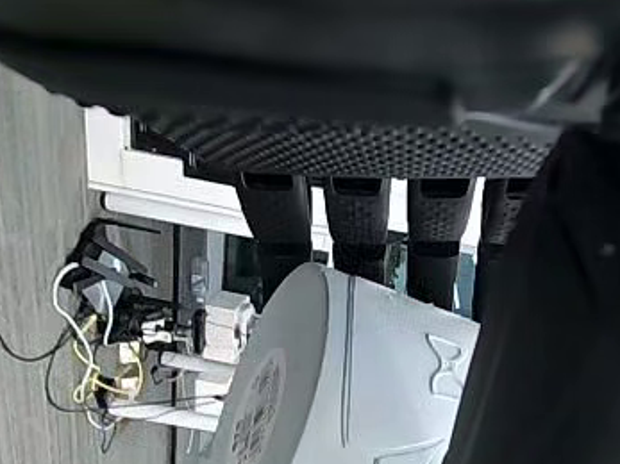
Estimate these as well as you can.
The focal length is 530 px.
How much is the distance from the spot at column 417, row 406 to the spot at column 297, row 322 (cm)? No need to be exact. The straight-line distance between the spot at column 417, row 406 and the spot at column 297, row 322 is 3 cm.
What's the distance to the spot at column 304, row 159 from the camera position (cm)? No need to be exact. The spot at column 304, row 159 lies at roughly 10 cm from the camera.
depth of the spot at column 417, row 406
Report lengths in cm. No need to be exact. From the viewpoint of this photo, the spot at column 417, row 406 is 10 cm away.
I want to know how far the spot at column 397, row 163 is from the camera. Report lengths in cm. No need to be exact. The distance from the camera to the spot at column 397, row 163 is 9 cm.
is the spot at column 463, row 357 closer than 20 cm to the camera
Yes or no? yes
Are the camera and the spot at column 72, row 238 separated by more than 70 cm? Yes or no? yes
